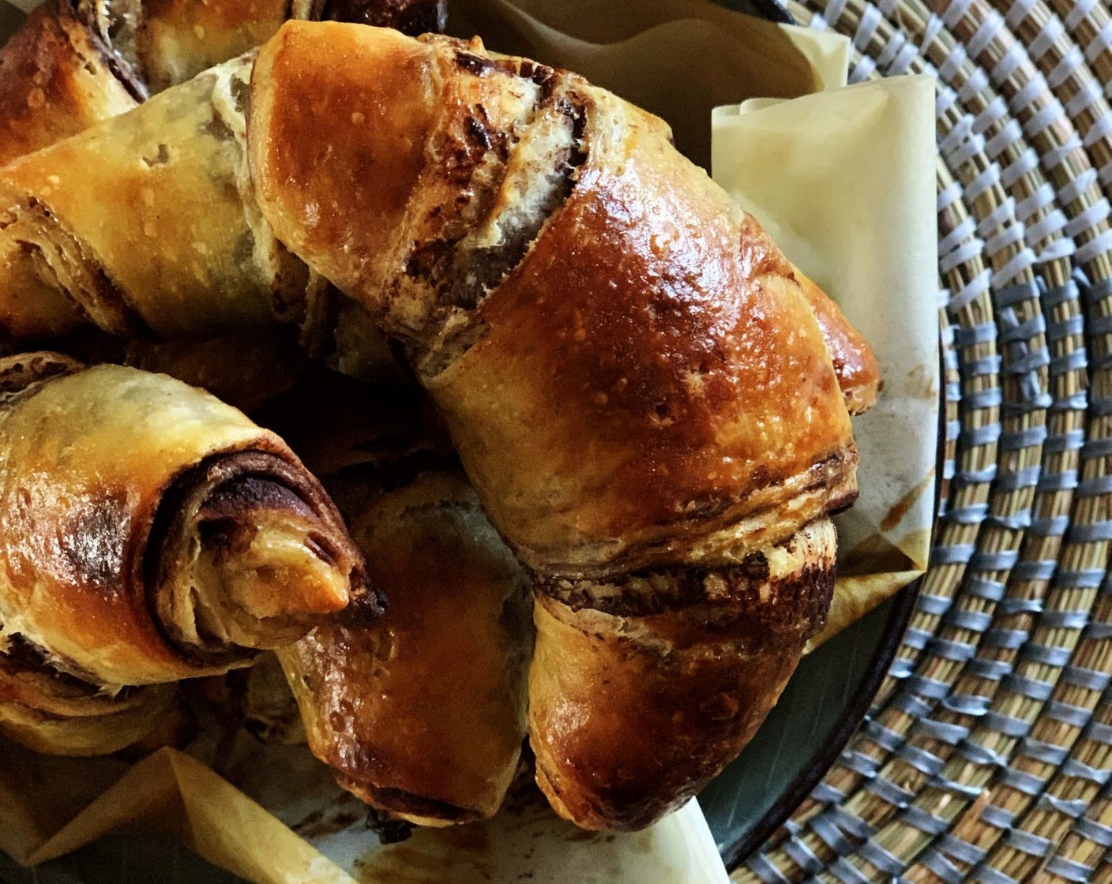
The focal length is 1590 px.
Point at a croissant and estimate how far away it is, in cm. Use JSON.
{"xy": [582, 383], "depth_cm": 23.1}
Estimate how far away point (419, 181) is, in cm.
22.7
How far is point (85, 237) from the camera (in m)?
0.258
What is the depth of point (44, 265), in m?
0.265
